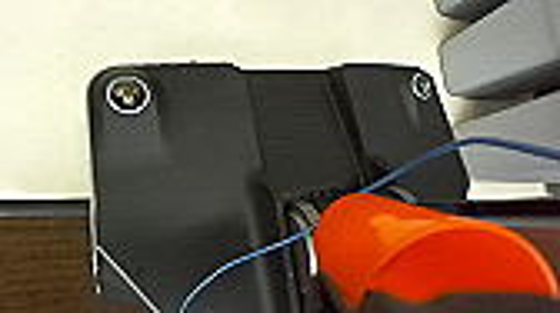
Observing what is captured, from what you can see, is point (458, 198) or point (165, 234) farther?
point (458, 198)

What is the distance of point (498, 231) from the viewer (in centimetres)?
14.6

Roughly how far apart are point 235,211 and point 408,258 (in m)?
0.259

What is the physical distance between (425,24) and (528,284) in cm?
102.1

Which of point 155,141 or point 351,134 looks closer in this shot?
point 155,141

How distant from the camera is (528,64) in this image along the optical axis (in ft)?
2.605

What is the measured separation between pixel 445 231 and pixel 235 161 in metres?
0.310

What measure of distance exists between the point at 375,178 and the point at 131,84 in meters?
0.402

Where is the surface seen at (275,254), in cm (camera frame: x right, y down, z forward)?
(-0.6, 12.5, 38.4)

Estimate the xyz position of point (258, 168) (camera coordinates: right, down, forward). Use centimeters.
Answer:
(-3.1, 1.7, 44.0)

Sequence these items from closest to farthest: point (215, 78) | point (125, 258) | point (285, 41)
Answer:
point (125, 258) < point (215, 78) < point (285, 41)

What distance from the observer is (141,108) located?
1.359ft

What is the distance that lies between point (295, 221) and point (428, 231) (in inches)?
9.14

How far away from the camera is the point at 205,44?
0.759m

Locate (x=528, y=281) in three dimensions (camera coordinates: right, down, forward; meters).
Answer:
(0.122, 0.062, 0.149)

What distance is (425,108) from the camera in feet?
1.989

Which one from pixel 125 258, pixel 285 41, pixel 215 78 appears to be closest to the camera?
pixel 125 258

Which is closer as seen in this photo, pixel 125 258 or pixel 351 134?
pixel 125 258

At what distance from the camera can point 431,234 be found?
0.174 m

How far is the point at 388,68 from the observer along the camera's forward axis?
600mm

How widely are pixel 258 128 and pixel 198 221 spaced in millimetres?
186

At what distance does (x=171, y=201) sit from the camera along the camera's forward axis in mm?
397

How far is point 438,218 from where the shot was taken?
0.521 feet
